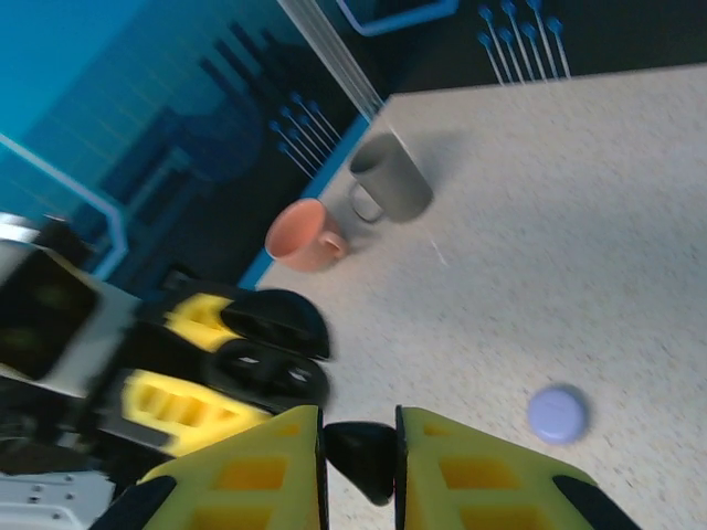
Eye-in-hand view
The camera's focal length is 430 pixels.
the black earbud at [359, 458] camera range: 8.6 centimetres.
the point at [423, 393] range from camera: 48.3 centimetres.
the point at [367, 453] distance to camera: 8.5 centimetres.
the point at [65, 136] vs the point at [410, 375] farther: The point at [65, 136].
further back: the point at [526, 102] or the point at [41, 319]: The point at [526, 102].
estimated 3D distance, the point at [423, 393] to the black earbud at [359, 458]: 41.7 centimetres.
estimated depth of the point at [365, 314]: 60.4 centimetres.
